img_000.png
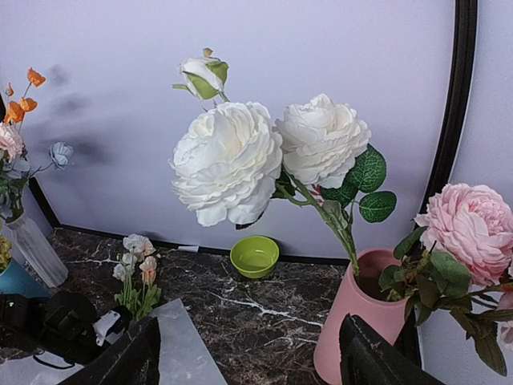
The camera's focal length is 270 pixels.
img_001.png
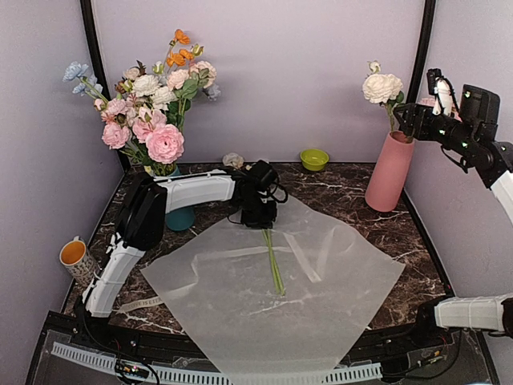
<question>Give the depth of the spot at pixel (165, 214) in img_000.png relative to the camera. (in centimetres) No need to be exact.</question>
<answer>70 centimeters</answer>
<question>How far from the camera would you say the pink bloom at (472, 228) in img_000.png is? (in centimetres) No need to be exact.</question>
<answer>12 centimeters</answer>
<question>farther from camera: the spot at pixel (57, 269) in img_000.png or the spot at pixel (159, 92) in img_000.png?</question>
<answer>The spot at pixel (57, 269) in img_000.png</answer>
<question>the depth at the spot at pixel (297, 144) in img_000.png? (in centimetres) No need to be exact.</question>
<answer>18 centimeters</answer>
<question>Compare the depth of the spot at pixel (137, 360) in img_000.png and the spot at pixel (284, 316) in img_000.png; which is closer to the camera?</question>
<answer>The spot at pixel (137, 360) in img_000.png</answer>
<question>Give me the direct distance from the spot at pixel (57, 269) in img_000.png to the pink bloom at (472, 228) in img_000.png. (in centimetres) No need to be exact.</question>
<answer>86 centimeters</answer>
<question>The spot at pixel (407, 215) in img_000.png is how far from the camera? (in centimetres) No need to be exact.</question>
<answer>54 centimeters</answer>
